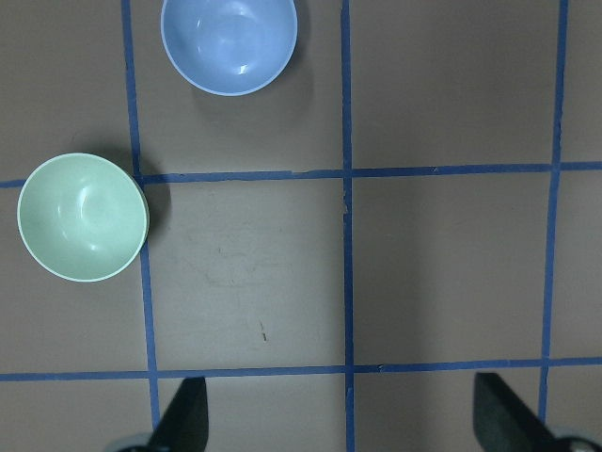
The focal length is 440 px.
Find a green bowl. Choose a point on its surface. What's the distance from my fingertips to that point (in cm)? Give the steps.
Where the fingertips would meet: pixel (337, 384), depth ≈ 16.0 cm
Green bowl: pixel (82, 211), depth ≈ 50.5 cm
Forward = object depth − fingertip depth = 50.5 − 16.0 = 34.5 cm
Right of the fingertips ≈ -26.8 cm
Down from the fingertips ≈ -7.6 cm
Distance = √(forward² + right² + down²) = √(34.5² + (-26.8)² + (-7.6)²) = 44.3 cm
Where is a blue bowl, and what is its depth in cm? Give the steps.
Pixel: (229, 46)
Edges: (165, 48), (293, 48)
Span in the image = 293 − 165 = 128 px
True span ≈ 12.8 cm
Depth = focal length × true span / span in the image = 440 × 12.8 / 128 = 44.0 cm
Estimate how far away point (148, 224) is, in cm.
48.4
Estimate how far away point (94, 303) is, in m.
0.53
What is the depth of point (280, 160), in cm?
50.4
